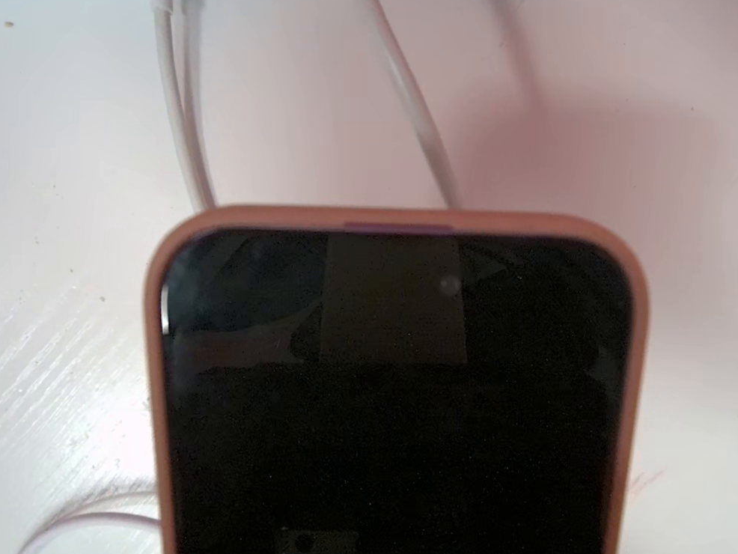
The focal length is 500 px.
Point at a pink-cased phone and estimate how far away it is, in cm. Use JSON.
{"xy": [392, 480], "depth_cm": 8.3}
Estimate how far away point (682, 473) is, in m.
0.17
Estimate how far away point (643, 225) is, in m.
0.17
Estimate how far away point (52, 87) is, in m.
0.17
